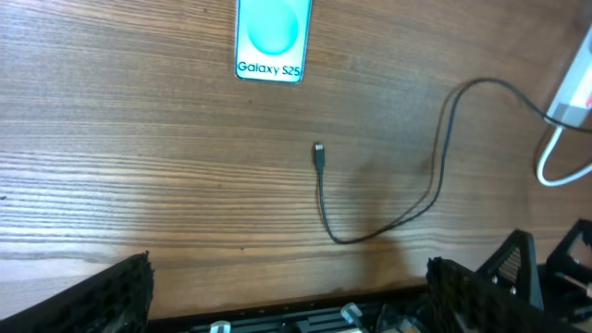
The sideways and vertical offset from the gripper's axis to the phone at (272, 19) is 2.3 centimeters left and 7.3 centimeters up.
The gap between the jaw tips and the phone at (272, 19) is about 25.8 centimeters.
